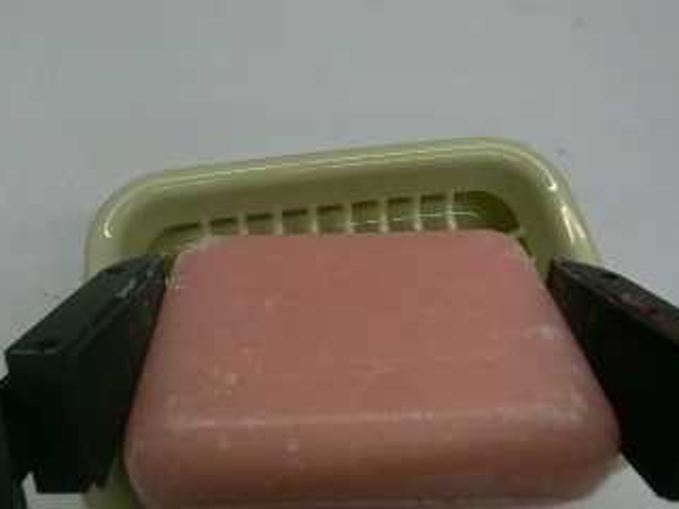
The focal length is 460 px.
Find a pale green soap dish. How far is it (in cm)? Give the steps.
Pixel: (459, 185)
Edges: (102, 208), (575, 206)
Size in pixels = √((575 − 102)² + (208 − 206)²) = 473 px
Real size ≈ 11.8 cm
Distance = focal length × real size / size in pixels = 460 × 11.8 / 473 = 11.5 cm
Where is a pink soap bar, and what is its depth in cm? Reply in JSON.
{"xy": [361, 408], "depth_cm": 6.2}
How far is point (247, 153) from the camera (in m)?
0.158
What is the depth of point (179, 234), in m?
0.126
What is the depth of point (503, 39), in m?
0.184
